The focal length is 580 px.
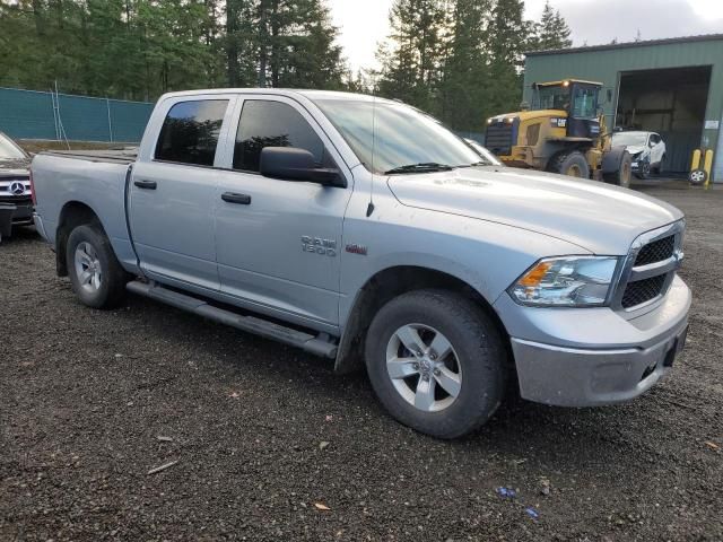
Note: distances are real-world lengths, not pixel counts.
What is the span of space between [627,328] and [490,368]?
0.67 metres

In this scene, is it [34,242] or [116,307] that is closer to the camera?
[116,307]

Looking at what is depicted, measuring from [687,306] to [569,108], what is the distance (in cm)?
1475

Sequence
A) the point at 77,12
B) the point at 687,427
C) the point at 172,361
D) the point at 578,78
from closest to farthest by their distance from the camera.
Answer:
the point at 687,427
the point at 172,361
the point at 578,78
the point at 77,12

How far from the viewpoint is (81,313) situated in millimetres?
5348

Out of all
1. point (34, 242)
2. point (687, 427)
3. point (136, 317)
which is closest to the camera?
point (687, 427)

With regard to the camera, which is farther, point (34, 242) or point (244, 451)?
point (34, 242)

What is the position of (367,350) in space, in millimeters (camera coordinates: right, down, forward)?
(37, 468, 3422)

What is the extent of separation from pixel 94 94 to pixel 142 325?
35.0m

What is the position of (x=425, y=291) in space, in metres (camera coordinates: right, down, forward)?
(0.35, 0.11, 3.18)

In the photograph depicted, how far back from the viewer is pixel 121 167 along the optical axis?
16.1 ft

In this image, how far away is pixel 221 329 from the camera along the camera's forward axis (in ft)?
16.5

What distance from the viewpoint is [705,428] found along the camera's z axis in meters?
3.41

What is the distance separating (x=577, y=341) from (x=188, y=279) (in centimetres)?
300

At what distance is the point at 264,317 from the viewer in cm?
420

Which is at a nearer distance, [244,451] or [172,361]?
[244,451]

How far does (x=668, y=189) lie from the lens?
79.1ft

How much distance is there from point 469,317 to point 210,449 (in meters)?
1.53

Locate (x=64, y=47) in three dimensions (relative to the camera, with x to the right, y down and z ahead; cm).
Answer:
(-1763, -1326, 3459)

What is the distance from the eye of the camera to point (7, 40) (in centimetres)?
3219

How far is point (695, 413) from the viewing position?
3.58 meters

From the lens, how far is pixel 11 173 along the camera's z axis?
27.5 feet

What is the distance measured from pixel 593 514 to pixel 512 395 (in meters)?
1.21
